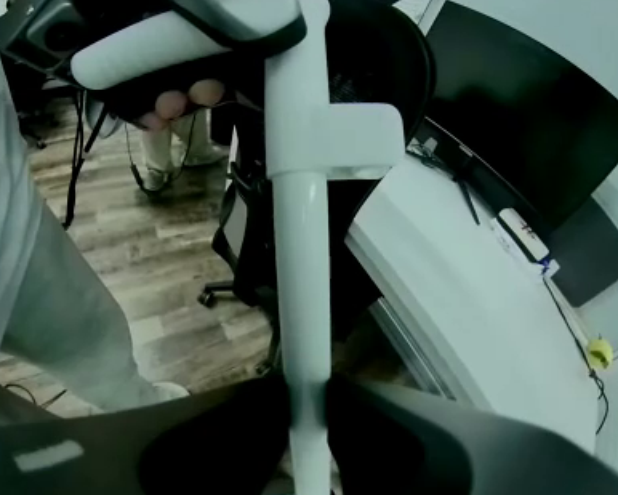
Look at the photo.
### Which is nearer in depth, the spot at (164, 377) or the pole at (303, 247)?
pole at (303, 247)

### Say whether the spot at (152, 144) sits closer to the lens than the spot at (417, 229) does.
no

### Kindly provide the distance between the spot at (407, 185) and the pole at (303, 247). Report lengths in meters.
0.512

